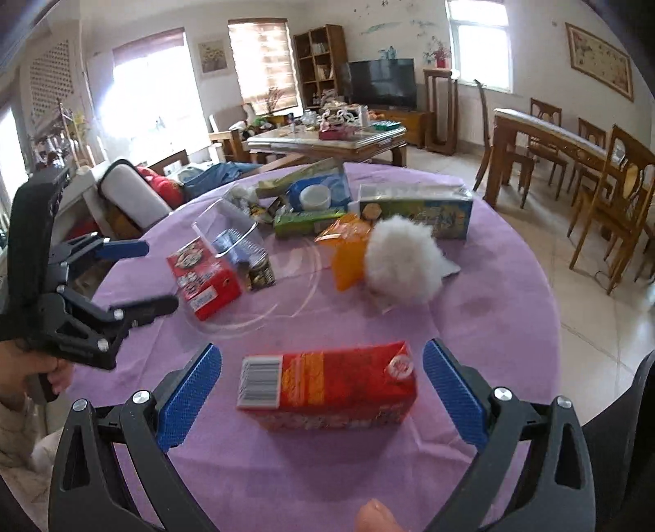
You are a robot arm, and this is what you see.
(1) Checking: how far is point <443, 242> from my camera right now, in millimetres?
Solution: About 238 millimetres
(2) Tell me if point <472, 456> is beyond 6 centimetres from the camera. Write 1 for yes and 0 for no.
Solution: 1
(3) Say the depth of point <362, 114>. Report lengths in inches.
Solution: About 68.6 inches
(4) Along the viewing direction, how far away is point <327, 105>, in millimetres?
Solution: About 2118 millimetres
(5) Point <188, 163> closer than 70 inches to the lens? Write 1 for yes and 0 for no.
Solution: 0
